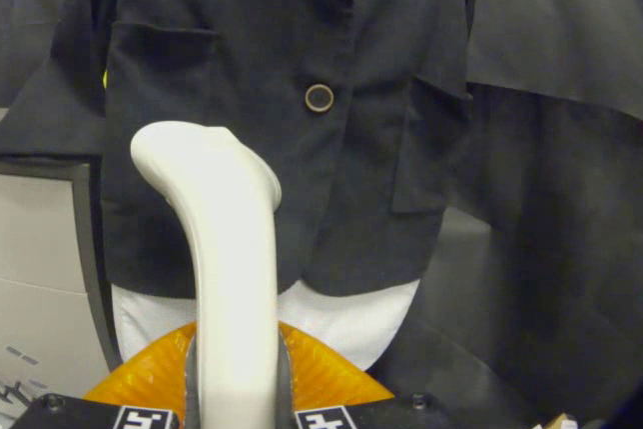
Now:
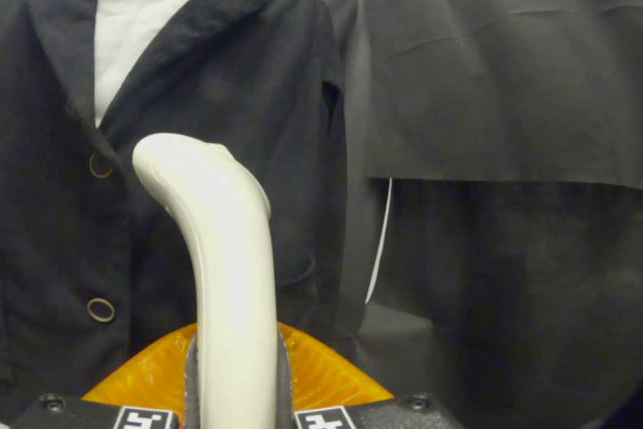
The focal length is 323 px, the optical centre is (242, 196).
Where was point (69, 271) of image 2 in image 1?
[300, 62]
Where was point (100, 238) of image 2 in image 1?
[333, 37]
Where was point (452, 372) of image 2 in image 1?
[504, 280]
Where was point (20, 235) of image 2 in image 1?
[248, 26]
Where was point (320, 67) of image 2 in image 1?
out of view
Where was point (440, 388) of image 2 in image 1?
[491, 296]
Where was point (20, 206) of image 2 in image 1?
[251, 2]
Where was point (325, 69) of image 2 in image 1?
out of view
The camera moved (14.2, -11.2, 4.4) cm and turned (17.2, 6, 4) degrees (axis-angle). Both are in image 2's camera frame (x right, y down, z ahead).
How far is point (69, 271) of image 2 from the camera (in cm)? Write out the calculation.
Match in image 1: (300, 62)
Lens distortion: too large to triangulate
Depth ~ 20.9 cm
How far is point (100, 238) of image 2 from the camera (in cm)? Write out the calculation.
Match in image 1: (333, 37)
Lens distortion: too large to triangulate
Depth ~ 21.6 cm
